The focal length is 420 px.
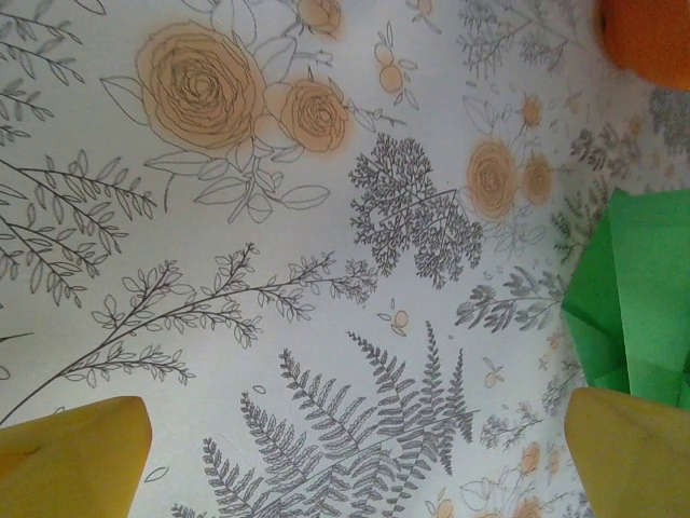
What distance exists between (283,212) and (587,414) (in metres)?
0.108

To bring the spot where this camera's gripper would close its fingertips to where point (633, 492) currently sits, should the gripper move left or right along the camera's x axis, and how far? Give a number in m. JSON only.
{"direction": "right", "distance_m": 0.048}

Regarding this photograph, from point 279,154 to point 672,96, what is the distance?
1.236 feet

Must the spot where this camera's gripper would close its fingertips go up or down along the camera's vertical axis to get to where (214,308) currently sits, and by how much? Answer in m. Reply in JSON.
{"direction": "up", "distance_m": 0.019}

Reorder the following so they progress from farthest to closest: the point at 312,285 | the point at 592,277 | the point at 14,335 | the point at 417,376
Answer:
1. the point at 592,277
2. the point at 417,376
3. the point at 312,285
4. the point at 14,335

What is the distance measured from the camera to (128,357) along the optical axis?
0.401 feet

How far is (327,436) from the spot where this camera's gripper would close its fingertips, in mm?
77

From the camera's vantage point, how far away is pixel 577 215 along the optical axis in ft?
0.879

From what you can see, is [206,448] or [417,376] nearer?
[206,448]

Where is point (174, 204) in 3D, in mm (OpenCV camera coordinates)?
(-54, -17, 129)

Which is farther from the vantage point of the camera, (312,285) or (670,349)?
(670,349)

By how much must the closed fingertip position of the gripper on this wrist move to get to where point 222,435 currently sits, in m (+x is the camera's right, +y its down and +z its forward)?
(-0.044, 0.024, 0.045)

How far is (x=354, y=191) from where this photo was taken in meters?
0.167

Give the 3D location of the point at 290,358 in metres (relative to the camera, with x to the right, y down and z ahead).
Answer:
(-0.021, 0.036, 0.152)

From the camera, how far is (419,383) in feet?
0.624

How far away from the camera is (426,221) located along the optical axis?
190 mm

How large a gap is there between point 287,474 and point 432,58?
0.185m

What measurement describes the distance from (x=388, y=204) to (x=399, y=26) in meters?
0.077

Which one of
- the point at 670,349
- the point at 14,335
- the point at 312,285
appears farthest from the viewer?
the point at 670,349

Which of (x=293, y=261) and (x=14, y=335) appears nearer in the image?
(x=14, y=335)

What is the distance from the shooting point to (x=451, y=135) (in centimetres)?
19.9

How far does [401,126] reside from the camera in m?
0.181

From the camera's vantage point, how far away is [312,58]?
0.509 feet

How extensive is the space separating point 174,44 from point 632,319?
9.63 inches

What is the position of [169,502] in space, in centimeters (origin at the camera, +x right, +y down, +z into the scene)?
(-5.6, 7.6, 13.0)

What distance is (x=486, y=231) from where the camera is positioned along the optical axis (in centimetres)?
21.5

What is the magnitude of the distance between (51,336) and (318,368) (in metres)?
0.086
